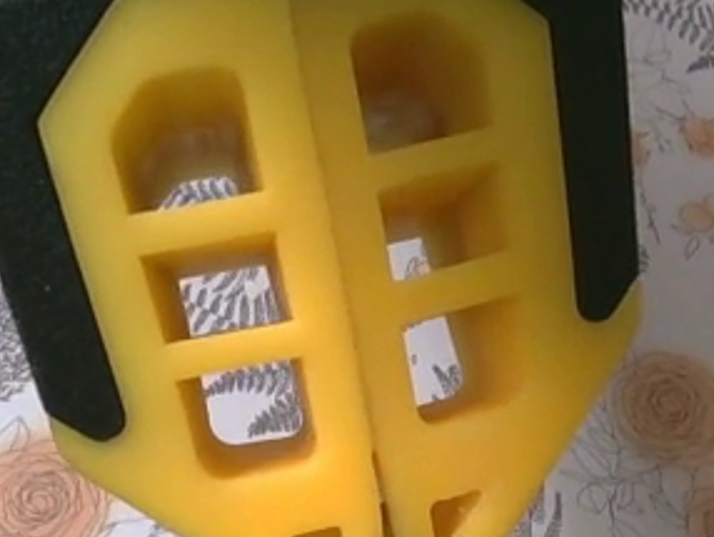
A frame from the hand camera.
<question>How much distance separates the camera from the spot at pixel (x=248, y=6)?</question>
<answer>7 centimeters, roughly.</answer>
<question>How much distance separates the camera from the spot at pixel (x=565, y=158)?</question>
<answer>8 centimeters, roughly.</answer>
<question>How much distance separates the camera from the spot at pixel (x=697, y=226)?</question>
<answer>35 centimeters, roughly.</answer>
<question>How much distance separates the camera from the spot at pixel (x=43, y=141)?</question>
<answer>7 centimeters, roughly.</answer>
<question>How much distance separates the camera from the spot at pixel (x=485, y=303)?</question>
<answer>9 centimeters, roughly.</answer>
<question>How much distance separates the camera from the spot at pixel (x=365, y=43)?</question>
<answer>8 centimeters, roughly.</answer>
